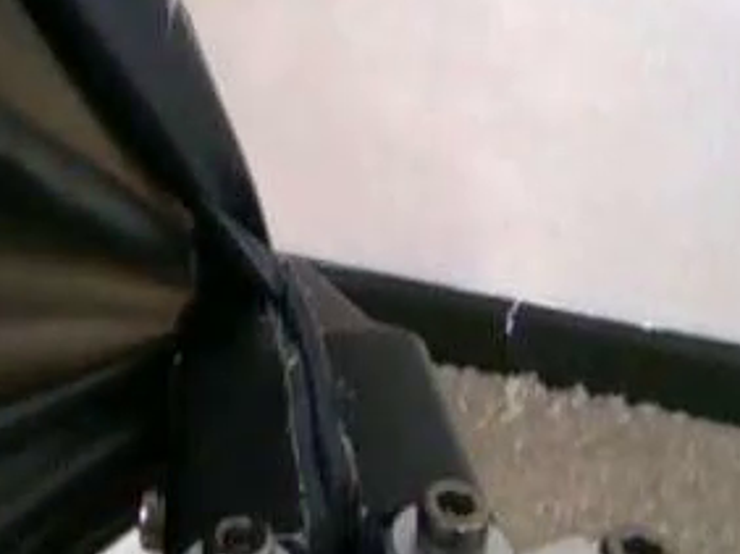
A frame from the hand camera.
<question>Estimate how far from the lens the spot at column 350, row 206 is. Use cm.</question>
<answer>Around 55.4 centimetres.</answer>
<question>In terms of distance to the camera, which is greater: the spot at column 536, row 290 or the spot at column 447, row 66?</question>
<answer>the spot at column 536, row 290</answer>
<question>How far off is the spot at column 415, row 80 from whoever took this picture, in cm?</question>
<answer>Approximately 48.5 centimetres.</answer>
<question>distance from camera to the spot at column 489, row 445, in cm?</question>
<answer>Maybe 58.7 centimetres.</answer>
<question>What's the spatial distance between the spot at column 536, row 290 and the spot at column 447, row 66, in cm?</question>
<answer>Straight line: 14.4 centimetres.</answer>
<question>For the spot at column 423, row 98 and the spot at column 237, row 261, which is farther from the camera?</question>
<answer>The spot at column 423, row 98 is farther.</answer>
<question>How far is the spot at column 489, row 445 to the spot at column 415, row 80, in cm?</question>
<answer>Roughly 20.0 centimetres.</answer>
